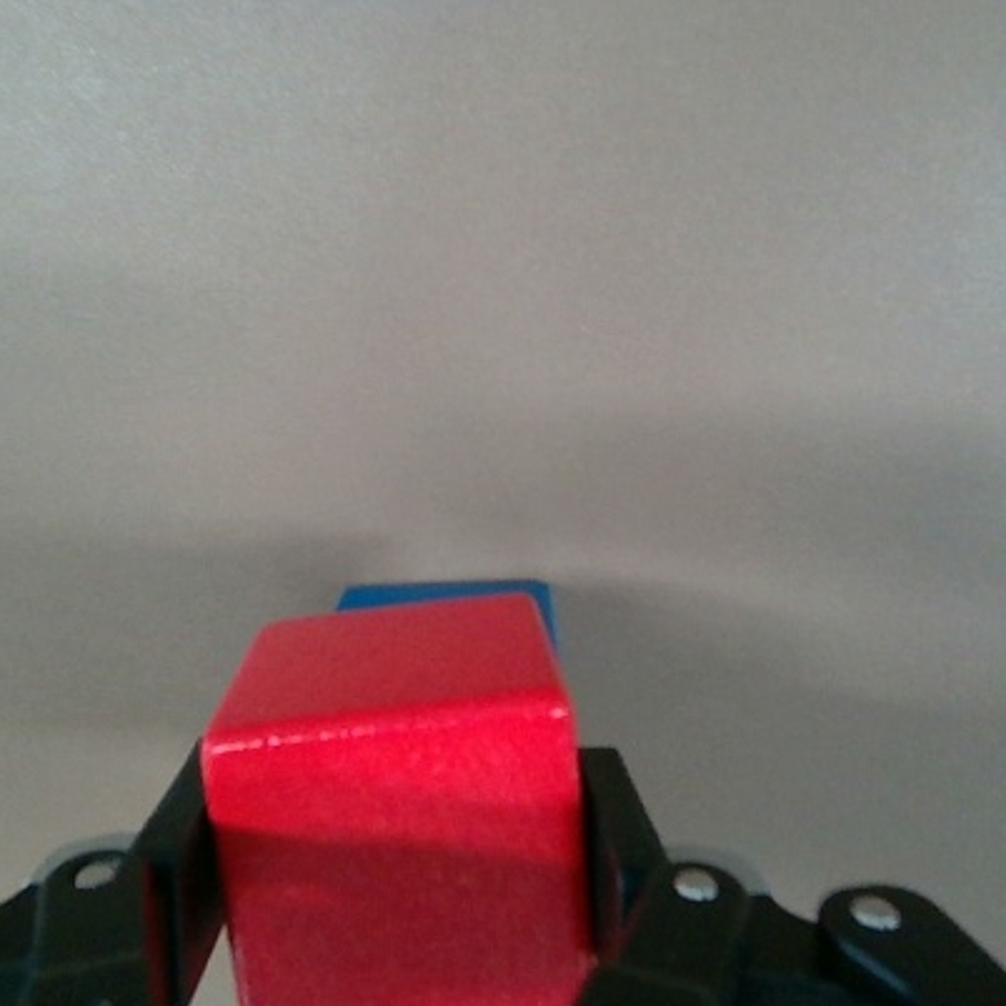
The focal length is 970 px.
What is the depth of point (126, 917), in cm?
10.8
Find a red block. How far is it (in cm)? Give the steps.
Pixel: (391, 749)
Opposite edges: (220, 840), (578, 805)
Span in the image = √((578 − 220)² + (840 − 805)²) = 360 px
Real span ≈ 5.0 cm
Distance = focal length × real span ÷ span in the image = 970 × 5.0 ÷ 360 = 13.5 cm
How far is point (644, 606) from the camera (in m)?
0.229
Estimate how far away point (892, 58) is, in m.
0.209
